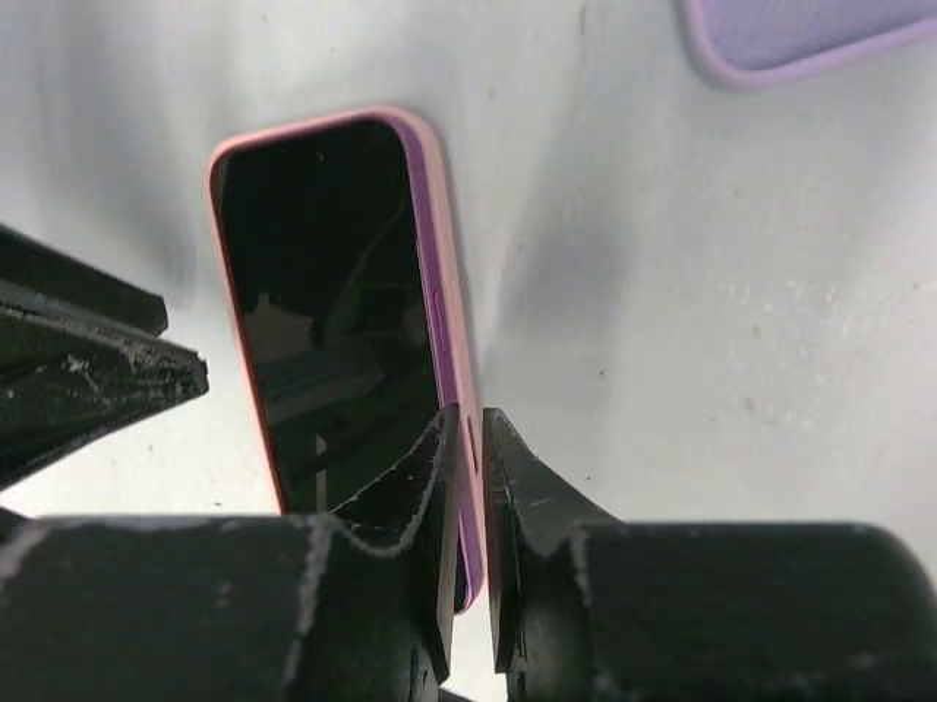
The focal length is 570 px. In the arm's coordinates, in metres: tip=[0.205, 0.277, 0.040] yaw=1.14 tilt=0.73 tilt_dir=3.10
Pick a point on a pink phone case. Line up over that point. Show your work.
Pink phone case: pixel (420, 146)
Spot straight below the gripper: (499, 392)
Gap right in the picture ≈ -0.019 m
Gap up in the picture ≈ 0.070 m
Picture right, in the arm's axes = (cos(yaw), sin(yaw)) = (cos(1.14), sin(1.14)) = (0.418, 0.909)
Picture up, in the arm's axes = (-sin(yaw), cos(yaw)) = (-0.909, 0.418)
Move = gap right × picture right + gap up × picture up = -0.019 × (0.418, 0.909) + 0.070 × (-0.909, 0.418) = (-0.072, 0.012) m
Goal = tip + move = (0.205, 0.277) + (-0.072, 0.012) = (0.133, 0.289) m
Distance to move = √((-0.072)² + 0.012²) = 0.073 m
Lined up already (within 0.02 m)? 0.073 ≥ 0.02, so no
